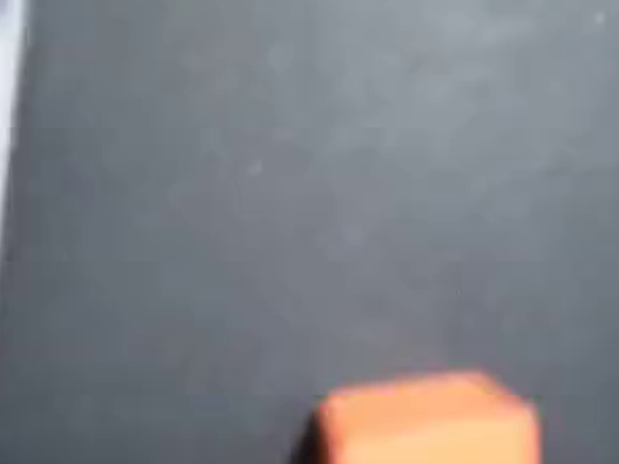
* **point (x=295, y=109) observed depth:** 3.8 inches
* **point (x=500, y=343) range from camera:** 4.0 inches
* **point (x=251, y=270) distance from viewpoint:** 3.8 inches
